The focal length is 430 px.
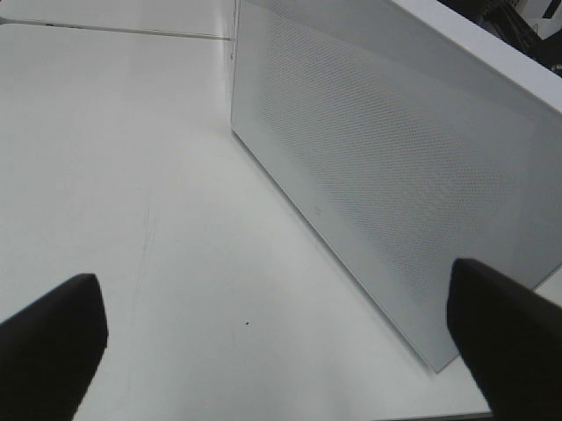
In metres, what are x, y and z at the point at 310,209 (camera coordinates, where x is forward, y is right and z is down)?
(0.404, 0.029, 0.017)

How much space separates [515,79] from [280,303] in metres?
0.240

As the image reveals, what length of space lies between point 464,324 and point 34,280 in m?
0.347

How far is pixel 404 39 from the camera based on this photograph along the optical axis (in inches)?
9.66

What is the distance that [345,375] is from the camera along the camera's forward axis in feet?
1.073

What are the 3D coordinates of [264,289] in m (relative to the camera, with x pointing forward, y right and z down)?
(0.367, -0.012, 0.084)

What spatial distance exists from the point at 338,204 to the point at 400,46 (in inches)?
5.79

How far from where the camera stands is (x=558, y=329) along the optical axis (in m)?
0.082

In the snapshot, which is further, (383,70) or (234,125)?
(234,125)

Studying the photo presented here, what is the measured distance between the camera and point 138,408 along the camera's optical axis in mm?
300

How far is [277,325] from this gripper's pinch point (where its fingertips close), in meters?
0.239

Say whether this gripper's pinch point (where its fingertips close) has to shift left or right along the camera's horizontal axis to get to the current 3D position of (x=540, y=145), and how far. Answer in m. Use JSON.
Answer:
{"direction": "right", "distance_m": 0.121}

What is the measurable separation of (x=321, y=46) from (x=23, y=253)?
29.8cm

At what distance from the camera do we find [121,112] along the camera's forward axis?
1.642ft

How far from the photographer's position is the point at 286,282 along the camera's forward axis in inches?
14.72

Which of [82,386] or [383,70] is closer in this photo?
[82,386]

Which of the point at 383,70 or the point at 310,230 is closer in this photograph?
the point at 383,70

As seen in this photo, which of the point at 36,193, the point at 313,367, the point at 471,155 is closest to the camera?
the point at 471,155

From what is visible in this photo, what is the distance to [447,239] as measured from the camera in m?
0.271

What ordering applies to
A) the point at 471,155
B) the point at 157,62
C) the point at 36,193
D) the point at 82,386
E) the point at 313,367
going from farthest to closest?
the point at 157,62 > the point at 36,193 > the point at 313,367 > the point at 471,155 > the point at 82,386

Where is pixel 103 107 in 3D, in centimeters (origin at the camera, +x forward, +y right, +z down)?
(50.3, -20.3, -9.7)

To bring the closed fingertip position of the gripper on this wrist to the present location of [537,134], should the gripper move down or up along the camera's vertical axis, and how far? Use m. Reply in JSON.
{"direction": "up", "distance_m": 0.058}

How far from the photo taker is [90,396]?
0.302 meters

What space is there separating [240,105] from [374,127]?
192 millimetres

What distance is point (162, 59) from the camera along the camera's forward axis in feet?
1.896

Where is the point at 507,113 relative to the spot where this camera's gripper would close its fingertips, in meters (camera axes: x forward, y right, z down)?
(0.090, 0.110, -0.069)

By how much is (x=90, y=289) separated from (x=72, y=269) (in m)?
0.283
